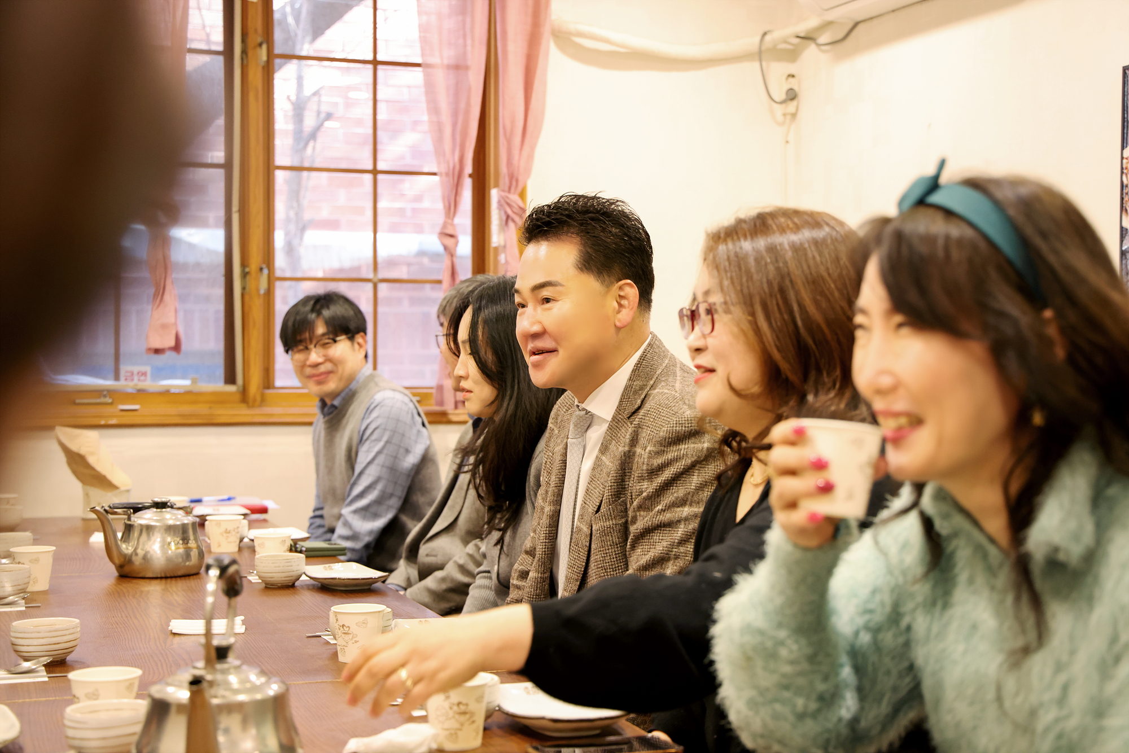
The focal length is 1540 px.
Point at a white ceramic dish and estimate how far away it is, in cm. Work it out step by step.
Position in the image: (553, 711)
Edges: (498, 697), (624, 718)
Span in pixels = √((624 − 498)² + (718 − 697)²) = 128 px
True span ≈ 15.3 cm
Distance from the camera = focal length × true span ÷ span in pixels = 1540 × 15.3 ÷ 128 = 184.1 cm
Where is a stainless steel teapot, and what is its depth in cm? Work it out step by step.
Position in the image: (152, 539)
Edges: (90, 510), (203, 555)
Span in pixels = √((203 − 90)² + (555 − 510)²) = 122 px
True span ≈ 21.6 cm
Distance from the camera = focal length × true span ÷ span in pixels = 1540 × 21.6 ÷ 122 = 272.7 cm
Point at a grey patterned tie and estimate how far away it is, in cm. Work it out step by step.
Position in the image: (569, 491)
Edges: (558, 592), (582, 405)
Span in pixels = √((582 − 558)² + (592 − 405)²) = 189 px
True span ≈ 31.8 cm
Distance from the camera = focal length × true span ÷ span in pixels = 1540 × 31.8 ÷ 189 = 259.1 cm
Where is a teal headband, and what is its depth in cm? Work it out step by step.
Position in the image: (976, 219)
Edges: (919, 177), (1045, 299)
Span in pixels = √((1045 − 919)² + (299 − 177)²) = 175 px
True span ≈ 17.4 cm
Distance from the camera = focal length × true span ÷ span in pixels = 1540 × 17.4 ÷ 175 = 153.1 cm
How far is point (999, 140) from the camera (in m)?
3.80
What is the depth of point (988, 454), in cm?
156.1
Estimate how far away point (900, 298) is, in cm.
153.4
